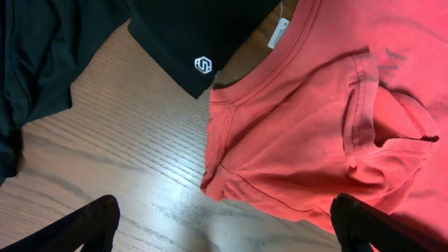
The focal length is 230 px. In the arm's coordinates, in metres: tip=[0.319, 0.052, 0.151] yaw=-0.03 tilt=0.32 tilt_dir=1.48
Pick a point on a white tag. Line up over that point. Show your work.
White tag: at (278, 33)
Spot straight below the gripper: (222, 136)
Gap right in the image ≈ 0.060 m
Gap up in the image ≈ 0.111 m
Image right, in the arm's axes = (cos(yaw), sin(yaw)) = (cos(-0.03), sin(-0.03)) = (1.000, -0.030)
Image up, in the arm's axes = (-sin(yaw), cos(yaw)) = (0.030, 1.000)
Move = gap right * image right + gap up * image up = 0.060 * (1.000, -0.030) + 0.111 * (0.030, 1.000) = (0.063, 0.109) m
Target = tip + move = (0.319, 0.052) + (0.063, 0.109) = (0.382, 0.161) m
Distance to move = sqrt(0.063^2 + 0.109^2) = 0.126 m
Already lined up (within 0.02 m)? 0.126 >= 0.02, so no
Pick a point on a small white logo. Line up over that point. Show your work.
Small white logo: at (203, 65)
Spot straight below the gripper: (222, 136)
Gap right in the image ≈ -0.019 m
Gap up in the image ≈ 0.075 m
Image right, in the arm's axes = (cos(yaw), sin(yaw)) = (cos(-0.03), sin(-0.03)) = (1.000, -0.030)
Image up, in the arm's axes = (-sin(yaw), cos(yaw)) = (0.030, 1.000)
Move = gap right * image right + gap up * image up = -0.019 * (1.000, -0.030) + 0.075 * (0.030, 1.000) = (-0.017, 0.076) m
Target = tip + move = (0.319, 0.052) + (-0.017, 0.076) = (0.302, 0.128) m
Distance to move = sqrt((-0.017)^2 + 0.076^2) = 0.078 m
Already lined up (within 0.02 m)? 0.078 >= 0.02, so no
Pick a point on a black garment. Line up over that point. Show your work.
Black garment: at (175, 28)
Spot straight below the gripper: (222, 136)
Gap right in the image ≈ -0.047 m
Gap up in the image ≈ 0.112 m
Image right, in the arm's axes = (cos(yaw), sin(yaw)) = (cos(-0.03), sin(-0.03)) = (1.000, -0.030)
Image up, in the arm's axes = (-sin(yaw), cos(yaw)) = (0.030, 1.000)
Move = gap right * image right + gap up * image up = -0.047 * (1.000, -0.030) + 0.112 * (0.030, 1.000) = (-0.044, 0.113) m
Target = tip + move = (0.319, 0.052) + (-0.044, 0.113) = (0.275, 0.165) m
Distance to move = sqrt((-0.044)^2 + 0.113^2) = 0.121 m
Already lined up (within 0.02 m)? 0.121 >= 0.02, so no
